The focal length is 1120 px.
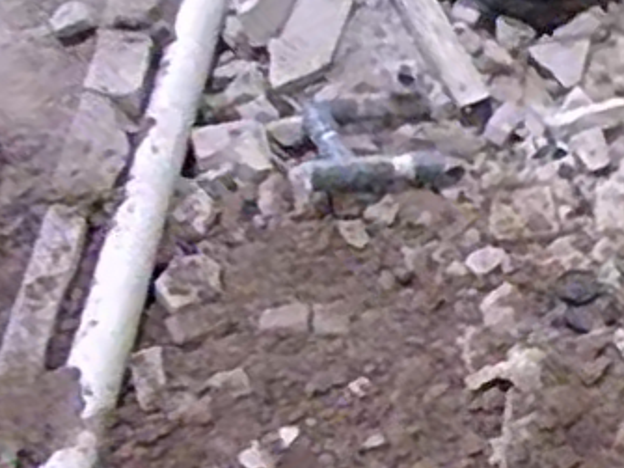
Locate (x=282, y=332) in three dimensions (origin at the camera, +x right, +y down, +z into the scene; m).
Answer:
(-0.026, 0.091, 1.043)

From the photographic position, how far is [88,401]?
986 millimetres

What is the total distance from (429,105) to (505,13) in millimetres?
180

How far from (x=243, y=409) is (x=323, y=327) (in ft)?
0.35

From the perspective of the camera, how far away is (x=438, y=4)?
135.4 cm

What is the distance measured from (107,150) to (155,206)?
81 mm

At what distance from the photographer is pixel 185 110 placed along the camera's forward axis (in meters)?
1.22

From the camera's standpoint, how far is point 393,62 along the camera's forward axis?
1.29m

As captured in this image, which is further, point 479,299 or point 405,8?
point 405,8

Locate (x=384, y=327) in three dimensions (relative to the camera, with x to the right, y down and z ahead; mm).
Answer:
(67, 86, 1029)

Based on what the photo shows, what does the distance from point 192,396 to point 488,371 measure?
25.9 cm

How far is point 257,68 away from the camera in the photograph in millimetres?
1278

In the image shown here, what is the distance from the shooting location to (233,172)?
118.3cm

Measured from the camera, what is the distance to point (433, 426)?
947mm

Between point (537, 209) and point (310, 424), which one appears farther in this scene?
point (537, 209)

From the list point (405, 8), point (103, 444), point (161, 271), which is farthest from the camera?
point (405, 8)

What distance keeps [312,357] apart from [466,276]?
0.561ft

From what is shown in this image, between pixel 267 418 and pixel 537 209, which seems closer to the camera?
pixel 267 418

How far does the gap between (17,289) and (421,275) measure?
1.240 ft

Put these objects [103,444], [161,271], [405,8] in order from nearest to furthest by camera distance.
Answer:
1. [103,444]
2. [161,271]
3. [405,8]

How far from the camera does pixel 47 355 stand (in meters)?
1.03

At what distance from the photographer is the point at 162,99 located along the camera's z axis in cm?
121.6

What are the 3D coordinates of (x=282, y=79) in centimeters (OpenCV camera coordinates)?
(-3.2, -17.4, 127.4)
